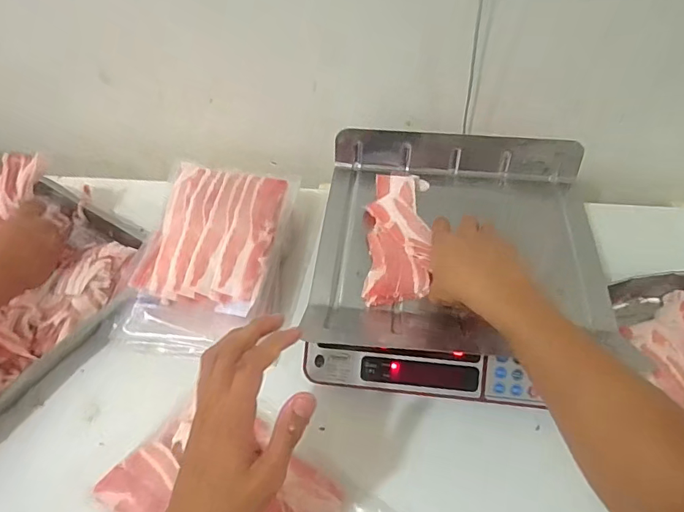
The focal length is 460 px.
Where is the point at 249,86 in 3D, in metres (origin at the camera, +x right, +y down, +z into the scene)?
(-0.166, -0.306, 0.827)

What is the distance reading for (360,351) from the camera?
552 mm

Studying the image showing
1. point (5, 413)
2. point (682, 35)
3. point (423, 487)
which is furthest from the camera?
point (682, 35)

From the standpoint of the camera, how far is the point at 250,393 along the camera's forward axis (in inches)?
13.64

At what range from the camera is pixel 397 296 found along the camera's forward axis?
1.763ft

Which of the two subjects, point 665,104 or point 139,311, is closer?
point 139,311

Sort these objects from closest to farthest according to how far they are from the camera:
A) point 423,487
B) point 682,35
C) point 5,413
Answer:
point 423,487
point 5,413
point 682,35

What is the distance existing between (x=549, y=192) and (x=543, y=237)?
0.332 feet

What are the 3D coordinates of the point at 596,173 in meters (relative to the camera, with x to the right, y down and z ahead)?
(0.439, -0.142, 0.791)

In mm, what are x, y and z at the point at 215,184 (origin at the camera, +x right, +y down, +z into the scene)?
(-181, -103, 656)

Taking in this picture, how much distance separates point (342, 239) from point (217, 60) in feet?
1.459

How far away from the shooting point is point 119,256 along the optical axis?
67.6 cm

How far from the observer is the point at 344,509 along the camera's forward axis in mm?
481

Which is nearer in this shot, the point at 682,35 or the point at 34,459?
the point at 34,459

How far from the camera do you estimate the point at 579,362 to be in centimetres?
34.1

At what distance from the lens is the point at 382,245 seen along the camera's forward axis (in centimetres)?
58.1

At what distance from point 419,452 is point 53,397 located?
0.459 metres

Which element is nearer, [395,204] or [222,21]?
[395,204]

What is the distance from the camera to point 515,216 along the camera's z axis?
0.614 metres

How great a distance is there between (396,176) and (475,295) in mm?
279

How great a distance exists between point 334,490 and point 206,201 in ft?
1.322

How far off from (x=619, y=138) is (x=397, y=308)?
0.525m

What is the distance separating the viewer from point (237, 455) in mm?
329
